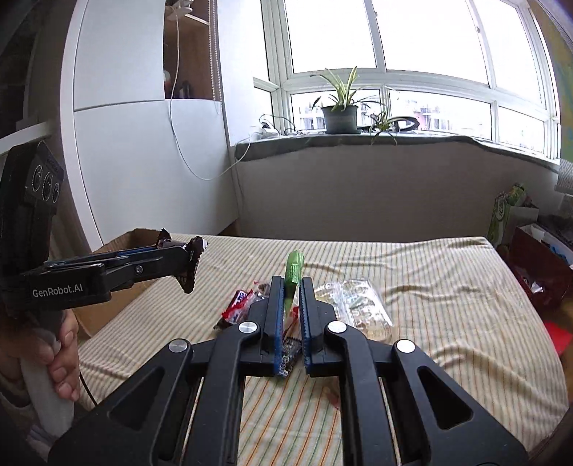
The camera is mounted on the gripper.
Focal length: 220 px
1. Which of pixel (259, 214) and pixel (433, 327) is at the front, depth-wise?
Pixel (433, 327).
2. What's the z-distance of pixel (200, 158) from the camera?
70.7 cm.
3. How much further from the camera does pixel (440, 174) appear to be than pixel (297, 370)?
43.0 cm.
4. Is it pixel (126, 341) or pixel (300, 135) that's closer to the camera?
Pixel (126, 341).
